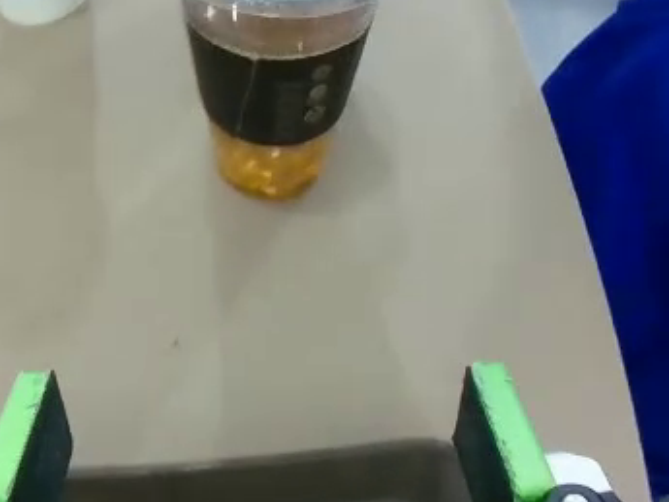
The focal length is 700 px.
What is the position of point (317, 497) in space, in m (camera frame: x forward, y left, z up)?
(0.268, 0.006, -0.098)

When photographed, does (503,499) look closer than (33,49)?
Yes

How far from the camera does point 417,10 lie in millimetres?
411

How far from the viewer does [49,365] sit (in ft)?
0.947

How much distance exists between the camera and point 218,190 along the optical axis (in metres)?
0.338

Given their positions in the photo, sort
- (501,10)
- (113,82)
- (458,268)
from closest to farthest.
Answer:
(458,268), (113,82), (501,10)

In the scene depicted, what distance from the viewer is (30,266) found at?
308 mm

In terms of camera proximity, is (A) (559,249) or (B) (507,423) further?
(A) (559,249)

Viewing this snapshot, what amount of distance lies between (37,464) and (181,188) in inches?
9.26

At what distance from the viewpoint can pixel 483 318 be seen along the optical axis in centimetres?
32.4

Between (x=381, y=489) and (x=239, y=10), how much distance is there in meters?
0.189

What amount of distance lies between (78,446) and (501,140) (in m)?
0.262

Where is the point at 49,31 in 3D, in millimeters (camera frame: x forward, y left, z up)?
(374, 166, 127)

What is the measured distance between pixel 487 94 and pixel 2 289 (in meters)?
0.277

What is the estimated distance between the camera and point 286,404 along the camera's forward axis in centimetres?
29.5

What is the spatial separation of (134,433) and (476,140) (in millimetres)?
228

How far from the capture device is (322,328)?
0.312m

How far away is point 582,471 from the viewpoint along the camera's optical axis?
10.6 cm

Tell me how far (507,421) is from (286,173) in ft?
0.709

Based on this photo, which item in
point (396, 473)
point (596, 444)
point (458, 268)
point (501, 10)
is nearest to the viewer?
point (396, 473)

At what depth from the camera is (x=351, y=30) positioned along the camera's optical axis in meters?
0.236

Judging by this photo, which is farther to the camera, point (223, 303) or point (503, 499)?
point (223, 303)

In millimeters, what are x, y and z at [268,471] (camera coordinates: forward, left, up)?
(256, 24, -83)
